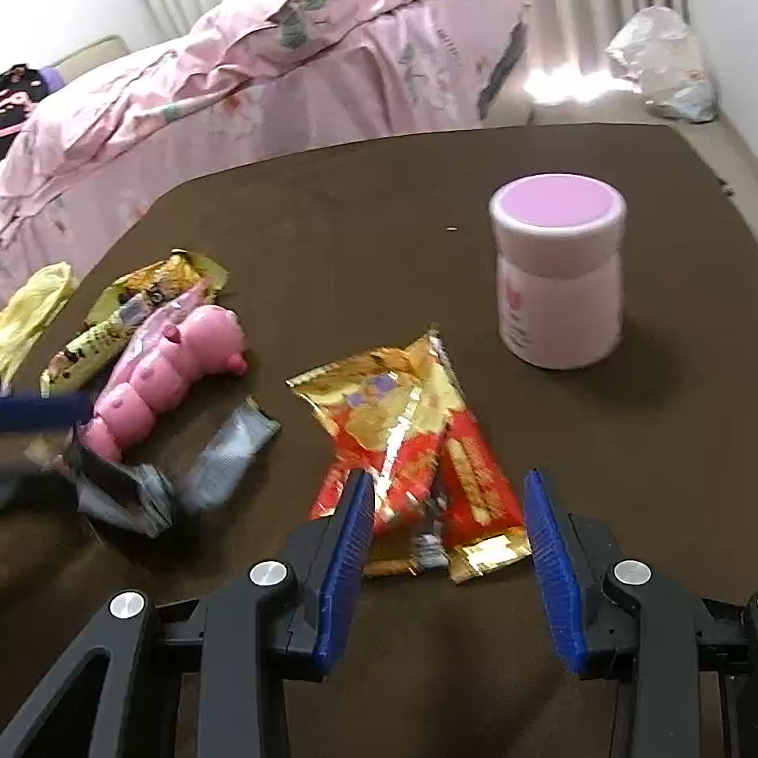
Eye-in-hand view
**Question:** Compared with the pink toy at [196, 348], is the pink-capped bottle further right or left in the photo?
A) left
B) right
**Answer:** B)

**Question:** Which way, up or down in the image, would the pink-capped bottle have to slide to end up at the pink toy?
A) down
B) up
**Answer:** A)

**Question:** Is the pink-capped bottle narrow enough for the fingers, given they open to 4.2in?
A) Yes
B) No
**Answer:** A)

